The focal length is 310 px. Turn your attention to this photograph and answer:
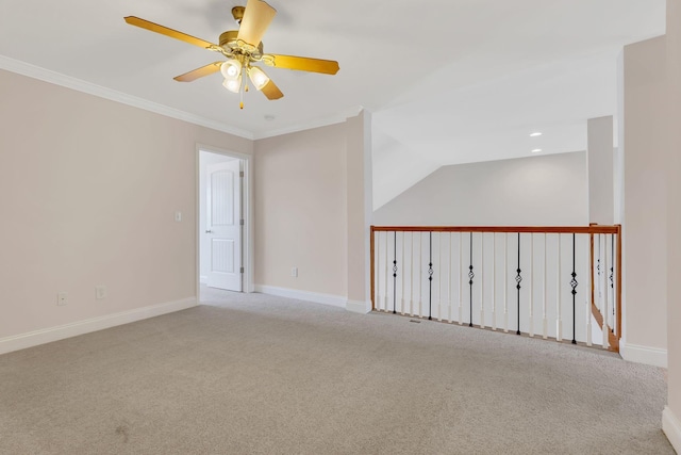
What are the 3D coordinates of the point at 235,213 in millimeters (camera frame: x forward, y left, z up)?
(4848, 1619, 214)

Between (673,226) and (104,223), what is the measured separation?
14.2 feet

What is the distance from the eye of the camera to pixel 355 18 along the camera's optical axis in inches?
82.3

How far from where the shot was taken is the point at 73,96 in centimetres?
297

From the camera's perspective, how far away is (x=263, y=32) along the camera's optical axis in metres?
1.80

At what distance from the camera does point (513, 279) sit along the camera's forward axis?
6551mm

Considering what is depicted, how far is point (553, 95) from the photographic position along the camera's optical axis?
133 inches

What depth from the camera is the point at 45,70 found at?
2746 mm

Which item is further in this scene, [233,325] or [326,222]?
[326,222]

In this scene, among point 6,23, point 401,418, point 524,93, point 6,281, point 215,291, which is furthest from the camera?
point 215,291

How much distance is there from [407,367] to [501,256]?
5529 mm

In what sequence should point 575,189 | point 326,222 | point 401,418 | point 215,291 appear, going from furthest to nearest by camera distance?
1. point 575,189
2. point 215,291
3. point 326,222
4. point 401,418

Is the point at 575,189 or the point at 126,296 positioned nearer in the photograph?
the point at 126,296

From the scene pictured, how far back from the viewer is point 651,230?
2.32 m

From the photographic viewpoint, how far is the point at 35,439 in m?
1.53

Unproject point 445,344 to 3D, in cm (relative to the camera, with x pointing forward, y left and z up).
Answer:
(274, -91, -102)

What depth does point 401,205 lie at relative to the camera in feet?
25.7

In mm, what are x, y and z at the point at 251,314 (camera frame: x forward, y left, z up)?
(3637, 1029, -1011)

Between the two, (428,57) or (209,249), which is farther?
(209,249)

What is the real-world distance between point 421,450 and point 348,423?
0.39 m

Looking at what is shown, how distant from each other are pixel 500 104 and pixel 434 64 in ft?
4.52

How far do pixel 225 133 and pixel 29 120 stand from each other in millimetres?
2048

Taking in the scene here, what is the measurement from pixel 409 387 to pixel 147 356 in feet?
6.67
